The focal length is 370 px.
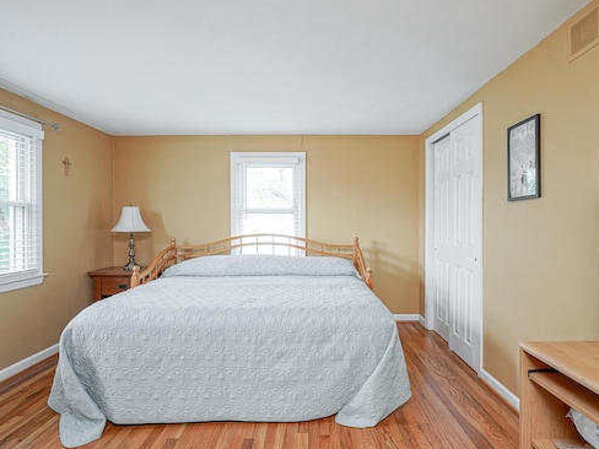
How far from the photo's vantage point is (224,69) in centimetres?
257

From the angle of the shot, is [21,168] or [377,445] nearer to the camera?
[377,445]

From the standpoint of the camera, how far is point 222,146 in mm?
4430

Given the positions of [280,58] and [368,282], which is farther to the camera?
[368,282]

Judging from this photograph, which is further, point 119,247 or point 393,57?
point 119,247

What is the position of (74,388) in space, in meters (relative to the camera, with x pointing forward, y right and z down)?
(2.21, -1.29, 0.95)

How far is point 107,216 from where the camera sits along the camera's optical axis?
441 cm

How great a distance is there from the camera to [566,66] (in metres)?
1.88

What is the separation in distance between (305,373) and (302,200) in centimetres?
245

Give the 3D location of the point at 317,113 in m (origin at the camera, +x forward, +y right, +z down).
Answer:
(3.56, 0.18, -1.08)

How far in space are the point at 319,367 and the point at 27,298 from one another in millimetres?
2639

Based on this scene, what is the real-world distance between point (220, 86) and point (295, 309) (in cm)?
180

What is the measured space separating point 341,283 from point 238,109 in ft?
6.10

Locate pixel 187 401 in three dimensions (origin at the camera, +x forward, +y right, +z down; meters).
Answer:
(2.26, -0.67, 1.07)

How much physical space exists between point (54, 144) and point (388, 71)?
3075mm

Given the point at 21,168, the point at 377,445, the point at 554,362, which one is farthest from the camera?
the point at 21,168

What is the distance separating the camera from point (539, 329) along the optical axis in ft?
6.90

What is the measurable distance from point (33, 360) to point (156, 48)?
2.85m

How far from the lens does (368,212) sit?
4362mm

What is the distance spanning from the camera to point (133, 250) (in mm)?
4217

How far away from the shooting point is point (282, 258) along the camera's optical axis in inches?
152

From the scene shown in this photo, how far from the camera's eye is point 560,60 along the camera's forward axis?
1.93 meters

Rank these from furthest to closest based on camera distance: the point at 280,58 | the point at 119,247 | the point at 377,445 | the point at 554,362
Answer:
the point at 119,247
the point at 280,58
the point at 377,445
the point at 554,362
